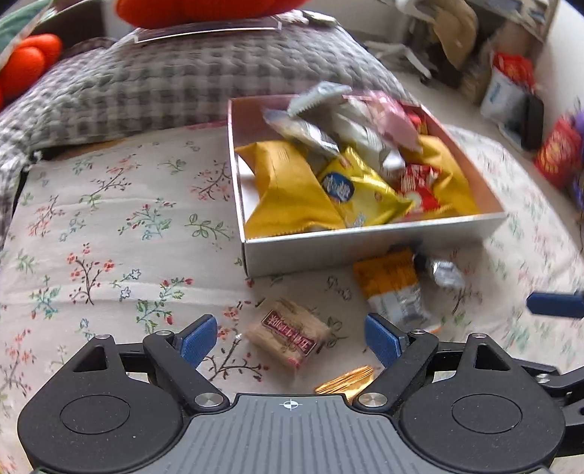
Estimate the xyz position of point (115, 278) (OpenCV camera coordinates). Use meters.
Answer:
(-0.141, 0.032, 0.191)

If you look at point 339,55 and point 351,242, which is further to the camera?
point 339,55

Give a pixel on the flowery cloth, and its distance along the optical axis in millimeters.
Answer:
[103,224], 217 millimeters

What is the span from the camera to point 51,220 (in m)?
0.210

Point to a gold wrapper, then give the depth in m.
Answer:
(345, 379), 0.169 m

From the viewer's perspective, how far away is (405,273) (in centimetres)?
20.2

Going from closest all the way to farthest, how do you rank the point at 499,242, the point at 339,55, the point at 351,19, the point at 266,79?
the point at 499,242
the point at 266,79
the point at 339,55
the point at 351,19

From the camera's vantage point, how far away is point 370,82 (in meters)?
0.329

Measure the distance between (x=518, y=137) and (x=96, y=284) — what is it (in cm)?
185.1

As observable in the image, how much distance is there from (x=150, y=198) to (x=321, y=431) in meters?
0.250

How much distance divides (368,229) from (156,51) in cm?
38.4

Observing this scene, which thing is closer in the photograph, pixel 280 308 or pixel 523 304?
pixel 280 308

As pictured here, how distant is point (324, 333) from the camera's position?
16.9 cm

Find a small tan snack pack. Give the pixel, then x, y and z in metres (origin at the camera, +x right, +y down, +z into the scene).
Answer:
[288,336], at (-0.002, 0.061, 0.166)

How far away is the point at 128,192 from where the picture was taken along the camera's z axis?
0.241 metres

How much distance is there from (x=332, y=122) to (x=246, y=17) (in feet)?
0.896

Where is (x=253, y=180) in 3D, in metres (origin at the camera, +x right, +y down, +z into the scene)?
(-0.037, -0.054, 0.263)

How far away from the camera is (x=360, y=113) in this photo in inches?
10.40

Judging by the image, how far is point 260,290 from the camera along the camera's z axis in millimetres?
203

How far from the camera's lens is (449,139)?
0.282 meters
